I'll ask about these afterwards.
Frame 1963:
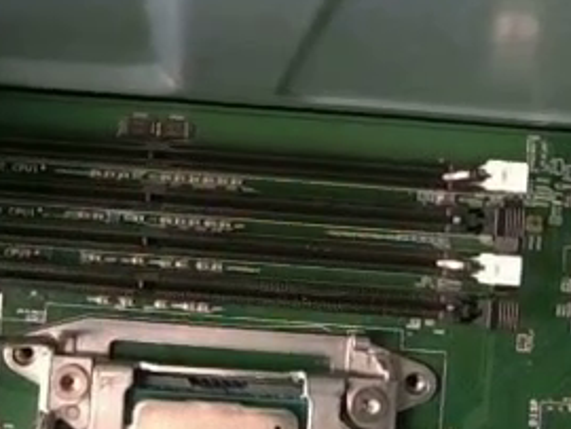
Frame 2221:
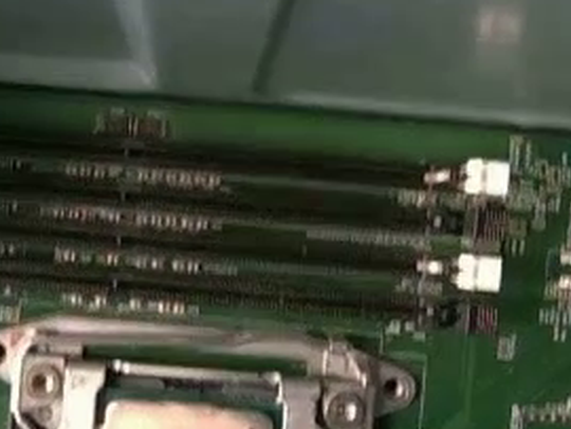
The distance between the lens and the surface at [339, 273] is 198 mm.
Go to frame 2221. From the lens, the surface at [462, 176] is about 190 mm away.
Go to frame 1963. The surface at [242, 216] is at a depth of 200 mm.
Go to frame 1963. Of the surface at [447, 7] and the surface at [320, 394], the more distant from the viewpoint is the surface at [320, 394].
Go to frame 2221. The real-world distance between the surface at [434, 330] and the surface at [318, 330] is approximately 27 mm.
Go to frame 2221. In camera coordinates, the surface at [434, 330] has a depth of 201 mm.
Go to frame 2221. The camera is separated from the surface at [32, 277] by 192 mm.
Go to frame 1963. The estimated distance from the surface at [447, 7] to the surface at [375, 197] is 87 mm.
